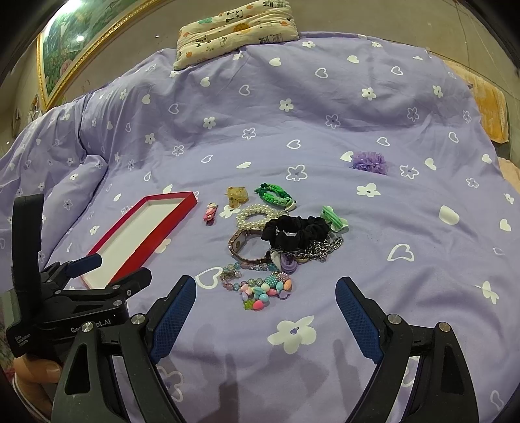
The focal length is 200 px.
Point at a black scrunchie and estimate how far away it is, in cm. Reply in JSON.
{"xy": [309, 229], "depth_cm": 24.7}
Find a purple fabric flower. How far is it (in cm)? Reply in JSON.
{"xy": [372, 162], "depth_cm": 33.2}
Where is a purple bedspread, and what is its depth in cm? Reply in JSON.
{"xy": [430, 247], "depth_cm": 19.6}
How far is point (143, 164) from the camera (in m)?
0.620
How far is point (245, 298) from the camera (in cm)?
20.6
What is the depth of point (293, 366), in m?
0.137
